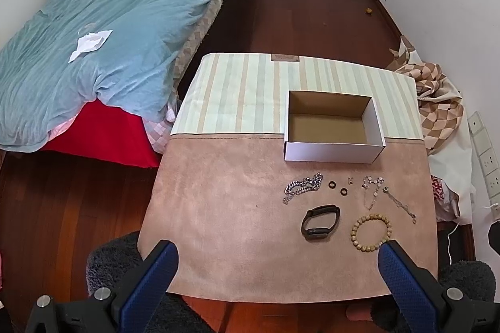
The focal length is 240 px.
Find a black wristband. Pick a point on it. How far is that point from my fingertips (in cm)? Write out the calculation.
Where the fingertips would meet: at (276, 234), depth: about 13.1 cm
Black wristband: at (315, 233), depth: about 40.6 cm
Ahead = object depth - fingertip depth = 40.6 - 13.1 = 27.5 cm
Right of the fingertips: about 6.7 cm
Down from the fingertips: about 7.3 cm
Total distance = sqrt(ahead^2 + right^2 + down^2) = sqrt(27.5^2 + 6.7^2 + 7.3^2) = 29.2 cm
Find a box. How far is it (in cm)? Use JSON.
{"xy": [335, 128], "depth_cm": 50.3}
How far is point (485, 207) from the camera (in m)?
0.69
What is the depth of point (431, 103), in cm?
84.3
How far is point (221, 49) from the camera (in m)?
1.27
